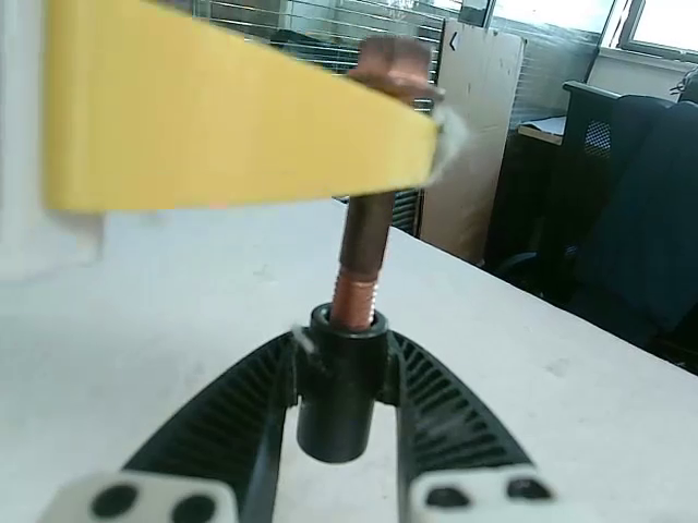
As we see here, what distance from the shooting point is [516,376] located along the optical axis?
0.361 m

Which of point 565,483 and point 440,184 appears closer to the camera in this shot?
point 565,483

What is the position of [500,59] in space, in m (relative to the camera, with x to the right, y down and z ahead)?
(0.345, -0.498, 1.214)

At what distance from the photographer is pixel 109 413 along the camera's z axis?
0.272m

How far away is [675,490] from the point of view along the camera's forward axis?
28.9 centimetres

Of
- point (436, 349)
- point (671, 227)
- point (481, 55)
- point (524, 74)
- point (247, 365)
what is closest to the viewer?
point (247, 365)

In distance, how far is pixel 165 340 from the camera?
334 millimetres

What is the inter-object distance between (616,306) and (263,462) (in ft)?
1.500

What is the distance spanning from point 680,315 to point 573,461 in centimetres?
23.2

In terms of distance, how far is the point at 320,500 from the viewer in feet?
0.808

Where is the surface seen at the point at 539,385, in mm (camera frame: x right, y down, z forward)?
(129, 89, 356)

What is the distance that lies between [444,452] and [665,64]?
185.5 cm

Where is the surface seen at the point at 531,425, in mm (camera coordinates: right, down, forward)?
(111, 105, 318)

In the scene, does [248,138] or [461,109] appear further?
[461,109]

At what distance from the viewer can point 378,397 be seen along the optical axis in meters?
0.128

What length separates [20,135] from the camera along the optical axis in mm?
49

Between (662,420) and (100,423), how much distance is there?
0.360 m

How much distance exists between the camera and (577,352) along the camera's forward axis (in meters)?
0.402

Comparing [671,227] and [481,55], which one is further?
[481,55]

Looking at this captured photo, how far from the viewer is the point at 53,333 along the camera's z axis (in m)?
0.321

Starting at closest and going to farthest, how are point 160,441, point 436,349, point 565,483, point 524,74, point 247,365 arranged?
point 160,441 < point 247,365 < point 565,483 < point 436,349 < point 524,74

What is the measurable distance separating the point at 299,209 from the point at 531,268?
0.370 meters

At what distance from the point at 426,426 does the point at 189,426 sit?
0.044 m
